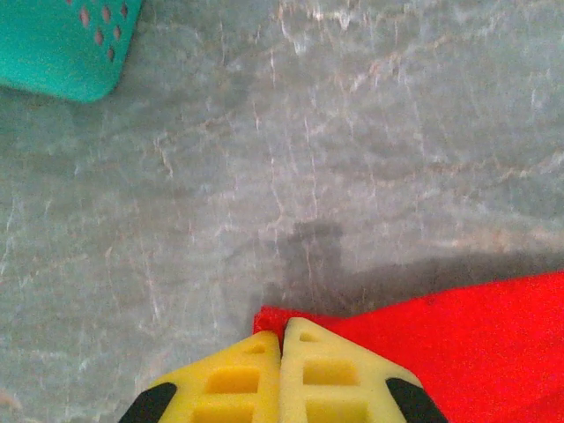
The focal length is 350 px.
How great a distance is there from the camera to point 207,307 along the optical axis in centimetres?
15.9

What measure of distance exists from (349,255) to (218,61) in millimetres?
113

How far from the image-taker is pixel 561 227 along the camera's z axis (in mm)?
149

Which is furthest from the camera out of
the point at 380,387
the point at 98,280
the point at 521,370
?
the point at 98,280

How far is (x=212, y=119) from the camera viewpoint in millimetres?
168

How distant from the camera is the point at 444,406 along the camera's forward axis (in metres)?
0.141

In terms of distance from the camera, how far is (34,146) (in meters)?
0.174

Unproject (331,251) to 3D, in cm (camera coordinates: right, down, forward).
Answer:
(2.4, 1.8, 15.6)

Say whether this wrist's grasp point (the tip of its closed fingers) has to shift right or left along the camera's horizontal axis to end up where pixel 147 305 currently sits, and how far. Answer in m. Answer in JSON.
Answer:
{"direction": "left", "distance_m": 0.062}

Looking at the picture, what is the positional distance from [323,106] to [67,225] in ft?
0.450

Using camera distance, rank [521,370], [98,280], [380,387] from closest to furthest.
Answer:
[380,387] < [521,370] < [98,280]

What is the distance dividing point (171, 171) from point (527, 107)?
0.167m

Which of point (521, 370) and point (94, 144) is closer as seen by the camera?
point (521, 370)

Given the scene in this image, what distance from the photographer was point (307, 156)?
162mm

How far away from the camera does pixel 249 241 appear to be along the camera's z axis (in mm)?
160

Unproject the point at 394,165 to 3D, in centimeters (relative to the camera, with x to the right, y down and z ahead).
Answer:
(5.3, -2.1, 15.8)

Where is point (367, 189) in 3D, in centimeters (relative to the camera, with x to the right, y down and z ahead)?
(4.1, -1.0, 15.8)

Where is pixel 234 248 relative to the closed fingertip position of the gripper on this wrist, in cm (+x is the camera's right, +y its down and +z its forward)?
(-2.1, -1.8, 6.7)

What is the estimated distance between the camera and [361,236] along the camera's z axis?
156mm

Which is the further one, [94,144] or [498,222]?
[94,144]

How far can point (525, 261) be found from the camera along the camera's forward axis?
0.149 m

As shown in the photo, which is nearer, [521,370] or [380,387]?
[380,387]

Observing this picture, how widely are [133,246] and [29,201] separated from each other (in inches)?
2.36

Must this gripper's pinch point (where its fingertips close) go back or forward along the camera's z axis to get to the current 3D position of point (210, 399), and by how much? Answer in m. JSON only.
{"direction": "back", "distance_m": 0.034}

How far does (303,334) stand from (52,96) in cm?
17.7

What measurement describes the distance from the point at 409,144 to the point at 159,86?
0.124 meters

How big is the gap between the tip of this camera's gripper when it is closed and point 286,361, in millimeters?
23
